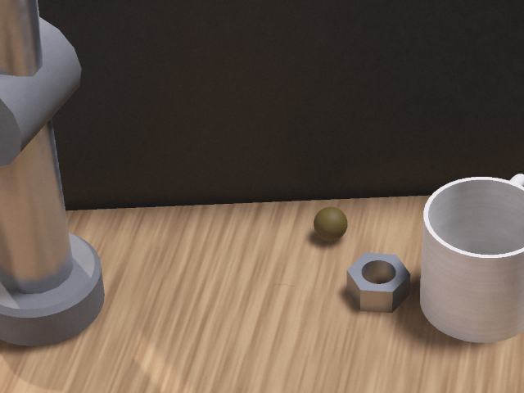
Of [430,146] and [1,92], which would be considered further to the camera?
[430,146]

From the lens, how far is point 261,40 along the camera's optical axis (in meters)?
1.096

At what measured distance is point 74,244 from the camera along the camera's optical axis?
1110mm

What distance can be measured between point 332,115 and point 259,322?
0.532 feet

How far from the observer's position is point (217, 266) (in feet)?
3.737

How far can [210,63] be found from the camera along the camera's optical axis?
1.108m

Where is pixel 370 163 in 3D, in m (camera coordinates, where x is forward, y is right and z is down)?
(1.170, 0.081, -0.025)

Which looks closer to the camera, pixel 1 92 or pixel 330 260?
pixel 1 92

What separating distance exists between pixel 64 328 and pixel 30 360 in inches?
1.23

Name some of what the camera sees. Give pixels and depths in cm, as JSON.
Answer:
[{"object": "nut", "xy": [378, 272], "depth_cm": 111.6}, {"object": "ball", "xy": [330, 223], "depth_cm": 113.9}]

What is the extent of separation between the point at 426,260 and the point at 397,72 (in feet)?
0.468

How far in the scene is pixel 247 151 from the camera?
116.0 cm

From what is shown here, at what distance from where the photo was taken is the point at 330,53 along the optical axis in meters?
1.105

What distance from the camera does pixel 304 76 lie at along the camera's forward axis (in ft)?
3.666

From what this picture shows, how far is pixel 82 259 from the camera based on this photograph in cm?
109.8

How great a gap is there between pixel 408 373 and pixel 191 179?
0.235m

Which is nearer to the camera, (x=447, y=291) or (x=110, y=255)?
(x=447, y=291)

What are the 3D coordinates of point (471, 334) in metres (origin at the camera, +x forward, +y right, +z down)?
(1.068, 0.142, 0.094)
